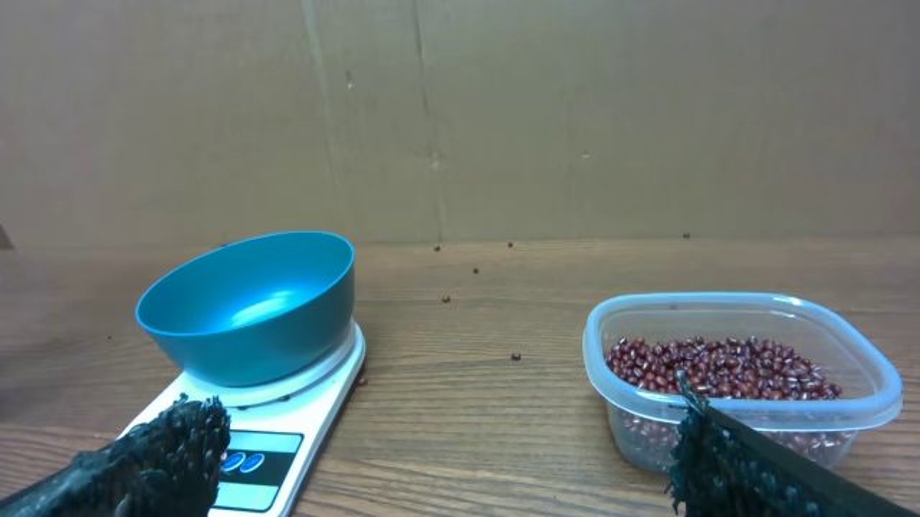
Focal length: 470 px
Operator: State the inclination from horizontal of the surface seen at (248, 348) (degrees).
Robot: 77
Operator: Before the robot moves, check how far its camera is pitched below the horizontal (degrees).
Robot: 25
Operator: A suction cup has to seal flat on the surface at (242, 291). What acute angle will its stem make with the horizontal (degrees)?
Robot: 25
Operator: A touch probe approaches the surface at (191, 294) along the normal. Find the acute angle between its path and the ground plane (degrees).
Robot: 17
